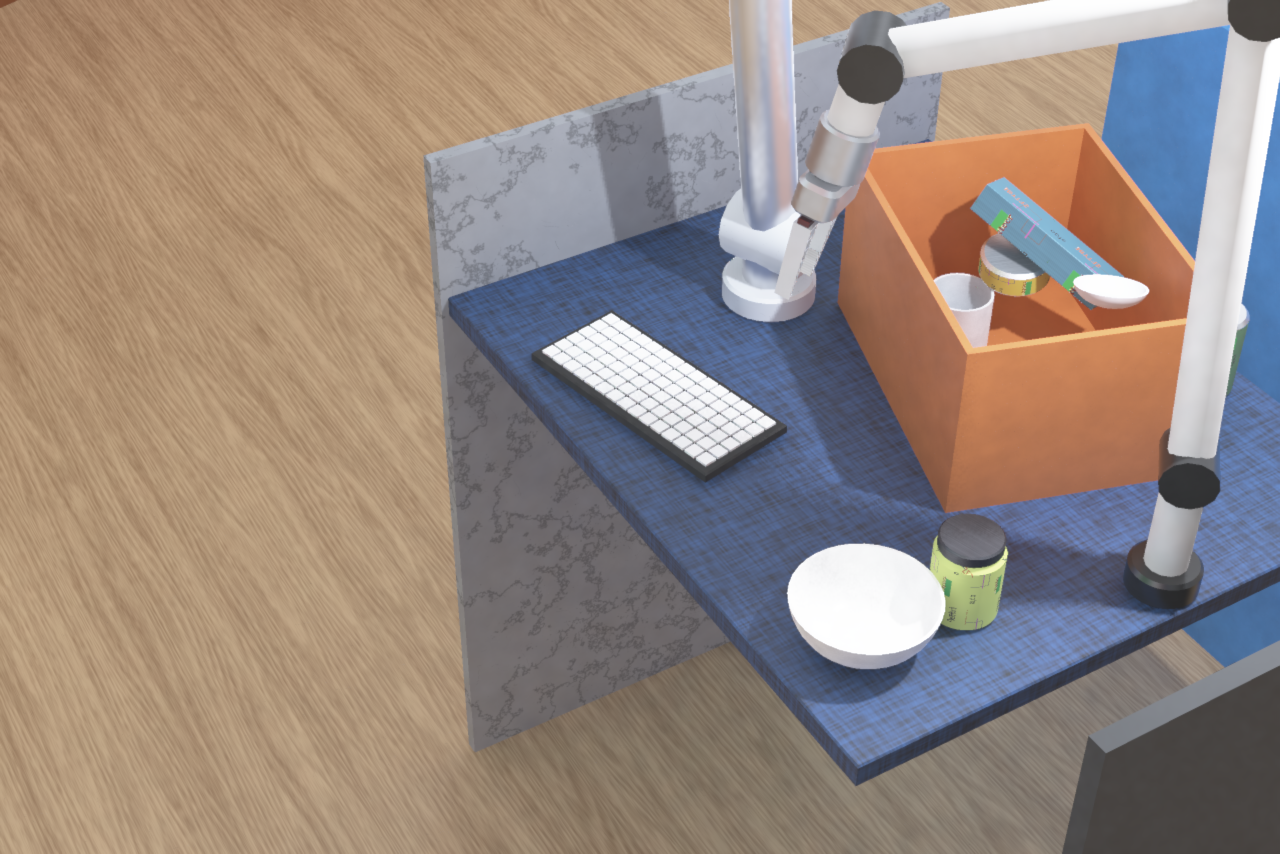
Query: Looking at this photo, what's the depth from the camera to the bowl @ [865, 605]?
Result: Approx. 2.04 m.
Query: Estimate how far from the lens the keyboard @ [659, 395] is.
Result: Approx. 2.28 m.
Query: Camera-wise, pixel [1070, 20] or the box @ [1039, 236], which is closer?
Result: Pixel [1070, 20].
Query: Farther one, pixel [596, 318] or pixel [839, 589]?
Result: Pixel [596, 318].
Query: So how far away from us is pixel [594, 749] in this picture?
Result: Approx. 3.01 m.
